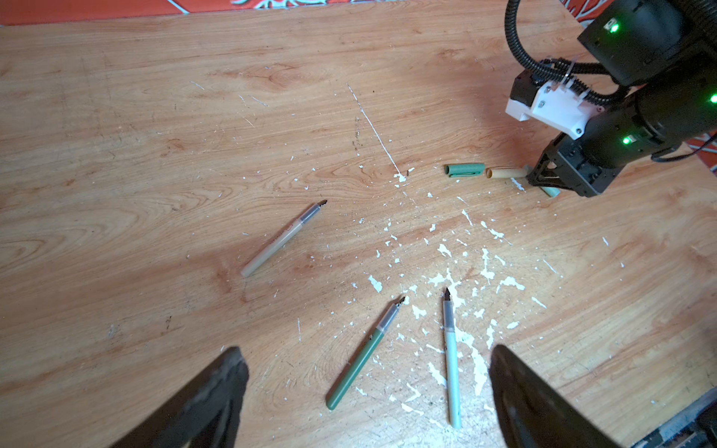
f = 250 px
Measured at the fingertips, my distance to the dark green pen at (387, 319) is 0.182 m.
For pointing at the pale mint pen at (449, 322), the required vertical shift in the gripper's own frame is down.
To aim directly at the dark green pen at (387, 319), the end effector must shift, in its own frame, down.
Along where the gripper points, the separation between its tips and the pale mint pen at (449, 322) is 0.133 m.
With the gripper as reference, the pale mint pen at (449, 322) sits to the right.
